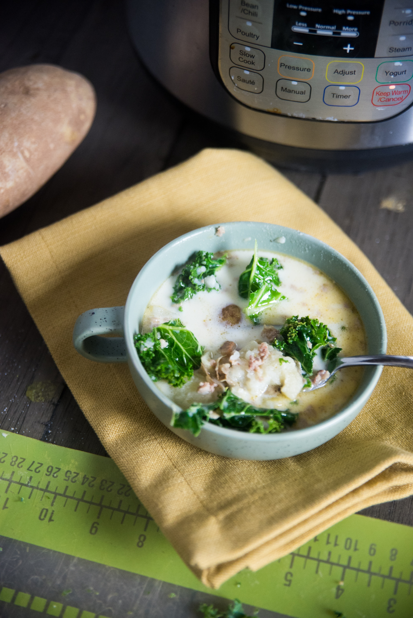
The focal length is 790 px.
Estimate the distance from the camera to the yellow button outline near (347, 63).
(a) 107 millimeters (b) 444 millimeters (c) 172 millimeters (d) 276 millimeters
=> b
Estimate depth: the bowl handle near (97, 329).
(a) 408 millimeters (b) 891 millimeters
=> a
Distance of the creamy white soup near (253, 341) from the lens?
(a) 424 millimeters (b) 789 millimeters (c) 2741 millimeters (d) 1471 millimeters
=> a
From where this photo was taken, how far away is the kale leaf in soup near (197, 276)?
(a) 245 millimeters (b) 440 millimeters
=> b
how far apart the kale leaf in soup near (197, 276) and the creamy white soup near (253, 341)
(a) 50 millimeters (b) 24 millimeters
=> a
